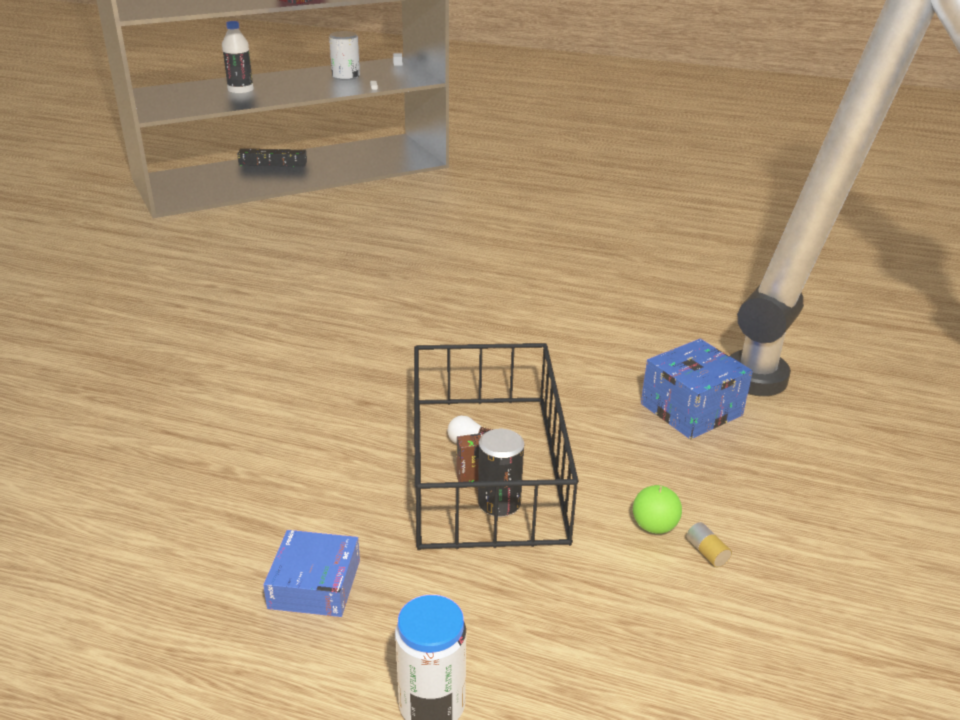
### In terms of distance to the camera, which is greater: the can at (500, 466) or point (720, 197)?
point (720, 197)

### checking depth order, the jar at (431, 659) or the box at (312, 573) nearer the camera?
the jar

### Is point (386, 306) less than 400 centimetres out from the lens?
yes

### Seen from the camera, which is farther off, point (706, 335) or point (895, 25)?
point (706, 335)

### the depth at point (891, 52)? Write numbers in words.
one hundred thirty-one centimetres

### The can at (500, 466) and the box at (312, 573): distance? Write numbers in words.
thirty centimetres

